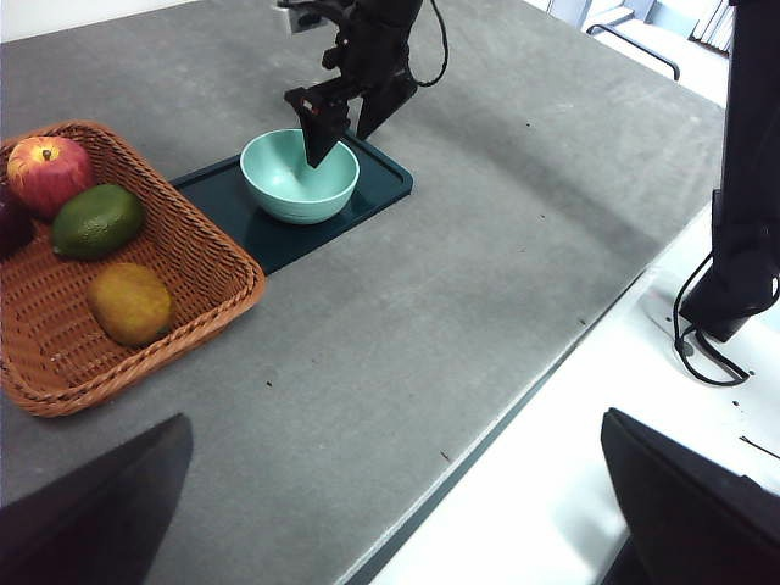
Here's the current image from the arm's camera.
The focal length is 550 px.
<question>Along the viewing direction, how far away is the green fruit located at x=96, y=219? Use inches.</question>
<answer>18.8 inches.</answer>
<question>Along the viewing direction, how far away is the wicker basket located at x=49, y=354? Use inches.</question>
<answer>17.3 inches.</answer>
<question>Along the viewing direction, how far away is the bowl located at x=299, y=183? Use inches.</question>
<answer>24.6 inches.</answer>
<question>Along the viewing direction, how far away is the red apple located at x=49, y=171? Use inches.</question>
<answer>18.9 inches.</answer>
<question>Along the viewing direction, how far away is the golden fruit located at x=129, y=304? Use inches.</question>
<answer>16.9 inches.</answer>
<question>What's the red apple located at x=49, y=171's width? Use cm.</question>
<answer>7.3 centimetres.</answer>
